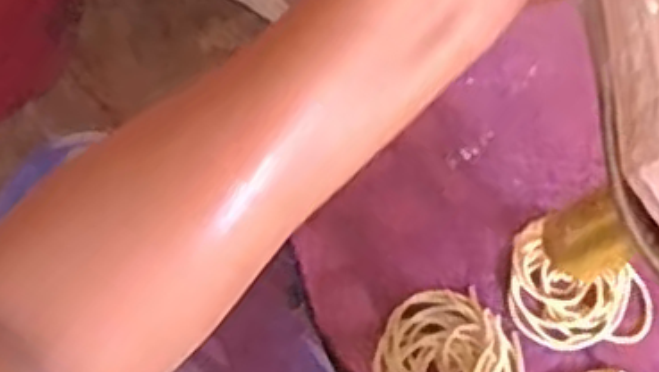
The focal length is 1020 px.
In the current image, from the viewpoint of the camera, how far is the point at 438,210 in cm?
51.6

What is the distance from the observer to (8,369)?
0.340m

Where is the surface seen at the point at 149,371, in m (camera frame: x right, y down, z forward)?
(-0.069, 0.070, 0.382)

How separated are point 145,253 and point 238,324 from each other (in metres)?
0.205

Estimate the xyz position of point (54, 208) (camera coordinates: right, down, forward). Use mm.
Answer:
(-98, 8, 359)

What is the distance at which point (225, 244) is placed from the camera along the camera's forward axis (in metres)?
0.374

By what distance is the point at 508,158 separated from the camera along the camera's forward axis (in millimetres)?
532

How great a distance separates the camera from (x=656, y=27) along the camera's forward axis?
351 millimetres

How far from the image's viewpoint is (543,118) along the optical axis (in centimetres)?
54.3

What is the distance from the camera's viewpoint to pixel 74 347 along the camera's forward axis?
350mm

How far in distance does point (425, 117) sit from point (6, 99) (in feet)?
1.362

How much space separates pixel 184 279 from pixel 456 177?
197 millimetres

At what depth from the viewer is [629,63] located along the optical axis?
0.351m

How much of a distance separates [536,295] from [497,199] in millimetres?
54

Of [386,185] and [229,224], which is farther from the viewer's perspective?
[386,185]

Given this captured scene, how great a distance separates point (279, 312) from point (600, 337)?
0.564 ft

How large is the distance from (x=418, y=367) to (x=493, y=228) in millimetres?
84

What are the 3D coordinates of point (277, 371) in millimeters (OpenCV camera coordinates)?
(-28, 101, 552)

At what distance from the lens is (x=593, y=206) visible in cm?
42.4

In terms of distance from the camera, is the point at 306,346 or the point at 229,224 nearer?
the point at 229,224
